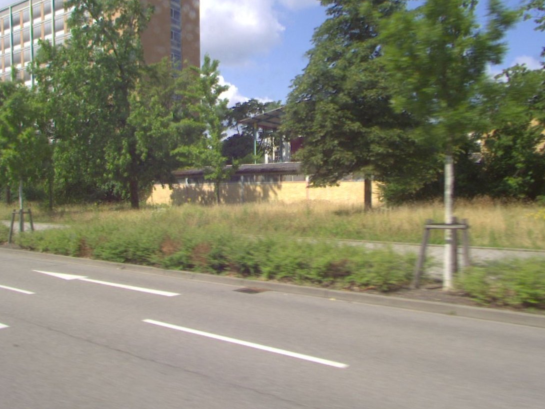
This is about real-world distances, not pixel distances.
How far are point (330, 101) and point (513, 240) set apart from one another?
8.95m

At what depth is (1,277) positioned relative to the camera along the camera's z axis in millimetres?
9891

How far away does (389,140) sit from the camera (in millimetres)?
19883

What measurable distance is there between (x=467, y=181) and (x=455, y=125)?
20354 millimetres

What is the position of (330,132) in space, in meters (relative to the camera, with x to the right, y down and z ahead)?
(2.29, -2.80, 20.19)

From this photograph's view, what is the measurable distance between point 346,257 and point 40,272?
6772 millimetres

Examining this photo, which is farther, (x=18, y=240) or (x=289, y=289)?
(x=18, y=240)

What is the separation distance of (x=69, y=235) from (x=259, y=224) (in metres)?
7.23

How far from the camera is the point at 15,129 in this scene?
15593 millimetres

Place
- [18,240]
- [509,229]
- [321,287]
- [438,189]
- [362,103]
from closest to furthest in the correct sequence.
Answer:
[321,287]
[509,229]
[18,240]
[362,103]
[438,189]

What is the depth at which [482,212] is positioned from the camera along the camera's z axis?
15.8 metres

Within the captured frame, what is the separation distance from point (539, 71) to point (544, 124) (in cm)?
1751

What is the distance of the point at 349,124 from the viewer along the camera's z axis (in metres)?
19.5

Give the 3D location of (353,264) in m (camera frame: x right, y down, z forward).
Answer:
(1.41, 1.02, 8.90)

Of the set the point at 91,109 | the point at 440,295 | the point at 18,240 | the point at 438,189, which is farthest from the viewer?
the point at 91,109

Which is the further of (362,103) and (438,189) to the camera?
(438,189)

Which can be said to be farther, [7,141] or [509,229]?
[7,141]

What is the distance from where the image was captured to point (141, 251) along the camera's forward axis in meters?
11.5

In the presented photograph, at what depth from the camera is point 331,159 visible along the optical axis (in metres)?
21.6

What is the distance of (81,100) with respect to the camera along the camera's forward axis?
2796cm

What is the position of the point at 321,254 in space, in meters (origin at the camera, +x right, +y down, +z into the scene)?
(0.88, 0.88, 9.27)

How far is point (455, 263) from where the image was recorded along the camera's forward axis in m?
8.45

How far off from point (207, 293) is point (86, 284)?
249 centimetres
